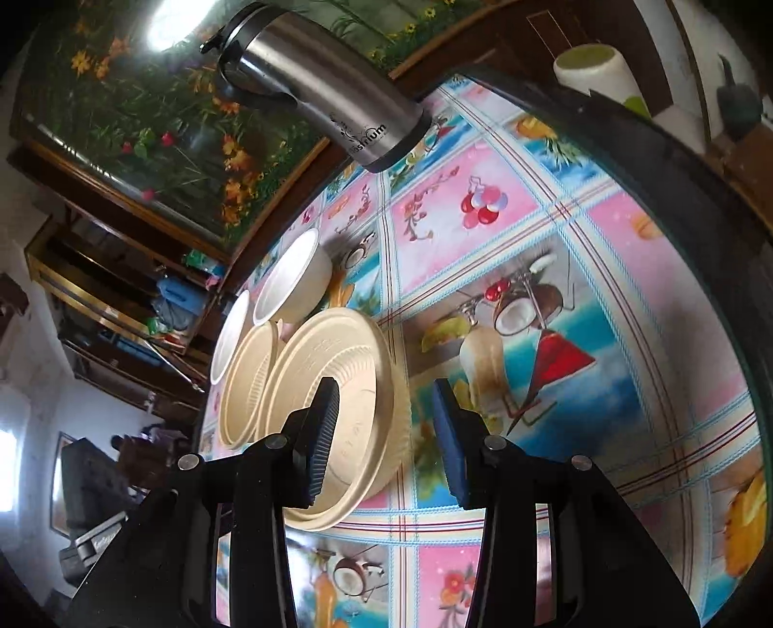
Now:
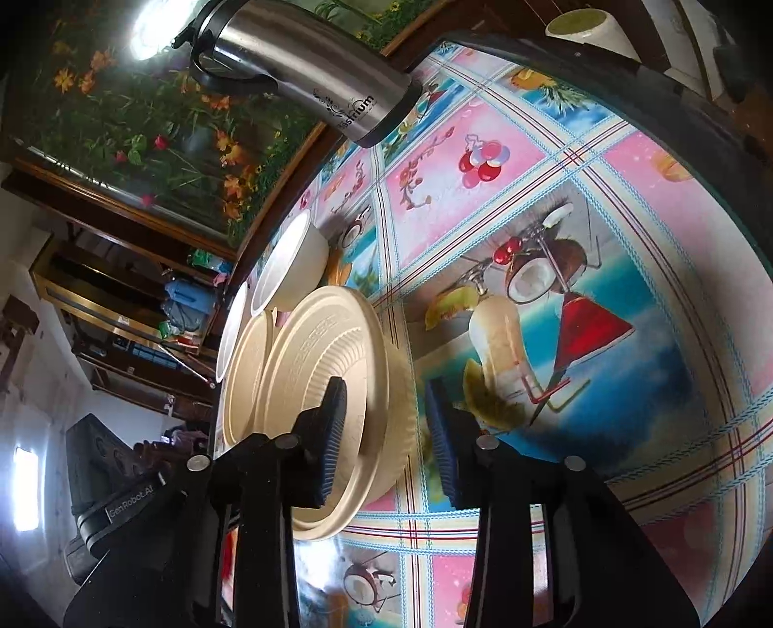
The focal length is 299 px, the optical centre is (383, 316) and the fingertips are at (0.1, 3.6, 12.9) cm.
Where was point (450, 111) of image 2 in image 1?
[457, 150]
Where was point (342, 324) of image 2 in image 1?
[346, 342]
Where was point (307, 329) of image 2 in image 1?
[312, 344]
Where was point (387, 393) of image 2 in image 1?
[390, 403]
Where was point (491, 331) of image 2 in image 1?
[478, 356]
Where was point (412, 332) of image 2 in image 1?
[409, 352]
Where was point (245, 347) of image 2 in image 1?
[244, 354]
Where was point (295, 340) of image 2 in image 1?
[301, 353]
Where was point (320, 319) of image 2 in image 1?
[326, 335]
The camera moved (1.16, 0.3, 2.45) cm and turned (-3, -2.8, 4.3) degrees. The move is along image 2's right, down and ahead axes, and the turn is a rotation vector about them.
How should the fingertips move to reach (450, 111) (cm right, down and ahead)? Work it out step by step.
Match in image 1: (457, 150)
Lens distortion: too large to triangulate
Depth by eye: about 22.5 cm
Right of the camera: about 6.3 cm
Down from the camera: about -19.0 cm
From the fingertips = (right, down, depth) - fingertips = (6.3, -19.0, 22.5) - (0.1, 3.6, 12.9) = (6.2, -22.6, 9.6) cm
Between the fingers? no
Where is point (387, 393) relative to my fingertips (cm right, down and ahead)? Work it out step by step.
Match in image 1: (390, 403)
Lens distortion: small
With the camera's turn undone = (390, 403) rotated by (3, 2.8, -4.3) degrees = (410, 385)
Parallax in x = 410 - 387 = 23 px
Pixels from centre = 410 - 383 = 27 px
Depth = (focal length * move right - pixels from centre * move ahead) / parallax = (299 * 1.16 - 27 * 2.45) / 23 = (346.84 - 66.15) / 23 = 280.69 / 23 = 12.2 cm
Right of the camera = (x - centre x) * depth / focal length = (387 - 383) * 12.2 / 299 = 0.2 cm
Down from the camera = (y - centre y) * depth / focal length = (393 - 316) * 12.2 / 299 = 3.1 cm
From the fingertips = (right, down, depth) - fingertips = (0.2, 3.1, 12.2) - (0.1, 3.6, 12.9) = (0.1, -0.5, -0.7) cm
Between the fingers? yes
